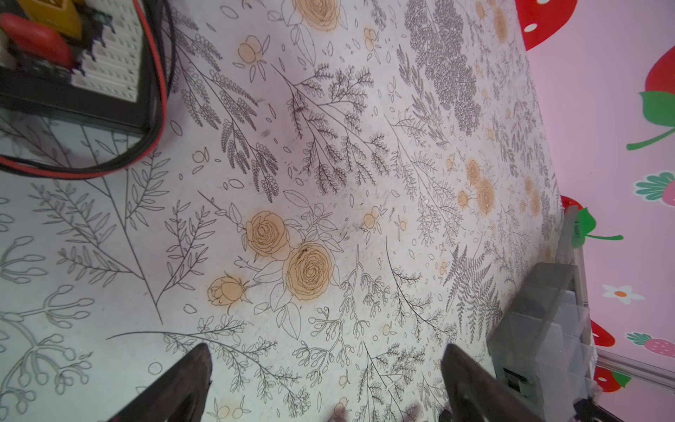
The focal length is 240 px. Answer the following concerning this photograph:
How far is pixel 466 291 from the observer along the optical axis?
0.28 m

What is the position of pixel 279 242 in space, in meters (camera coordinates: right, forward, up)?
(-0.033, 0.159, -0.014)

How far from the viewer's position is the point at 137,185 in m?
0.12

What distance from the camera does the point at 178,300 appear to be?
0.424ft

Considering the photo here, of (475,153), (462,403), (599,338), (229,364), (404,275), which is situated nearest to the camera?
(462,403)

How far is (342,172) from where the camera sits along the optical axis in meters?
0.19

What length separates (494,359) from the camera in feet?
1.04

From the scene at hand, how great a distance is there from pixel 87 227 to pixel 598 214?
0.76m

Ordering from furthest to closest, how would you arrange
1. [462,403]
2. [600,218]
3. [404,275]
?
[600,218] → [404,275] → [462,403]

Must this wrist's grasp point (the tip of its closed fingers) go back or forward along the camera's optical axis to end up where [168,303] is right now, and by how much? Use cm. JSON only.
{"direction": "forward", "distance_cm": 3.3}

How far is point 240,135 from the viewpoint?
0.14m

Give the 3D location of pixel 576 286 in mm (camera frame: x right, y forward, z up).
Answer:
(388, 370, -94)

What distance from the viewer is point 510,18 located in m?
0.34

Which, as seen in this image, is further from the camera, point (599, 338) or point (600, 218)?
point (599, 338)

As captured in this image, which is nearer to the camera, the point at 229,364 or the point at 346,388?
the point at 229,364

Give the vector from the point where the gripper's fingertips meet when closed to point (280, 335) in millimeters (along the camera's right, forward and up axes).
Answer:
(-32, 67, -21)

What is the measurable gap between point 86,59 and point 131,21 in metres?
0.03

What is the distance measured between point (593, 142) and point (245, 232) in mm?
598

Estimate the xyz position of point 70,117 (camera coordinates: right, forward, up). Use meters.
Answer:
(-0.108, 0.099, 0.041)

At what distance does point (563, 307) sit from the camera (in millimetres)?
336

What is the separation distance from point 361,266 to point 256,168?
4.32 inches

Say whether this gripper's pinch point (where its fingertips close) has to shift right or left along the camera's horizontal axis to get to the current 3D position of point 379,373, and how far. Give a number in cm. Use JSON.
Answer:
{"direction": "right", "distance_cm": 4.6}

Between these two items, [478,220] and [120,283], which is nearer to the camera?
[120,283]

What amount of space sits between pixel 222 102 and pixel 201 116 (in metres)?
0.01

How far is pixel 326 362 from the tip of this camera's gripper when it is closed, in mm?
99

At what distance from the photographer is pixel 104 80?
3.95 inches

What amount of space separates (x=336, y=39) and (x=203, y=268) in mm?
180
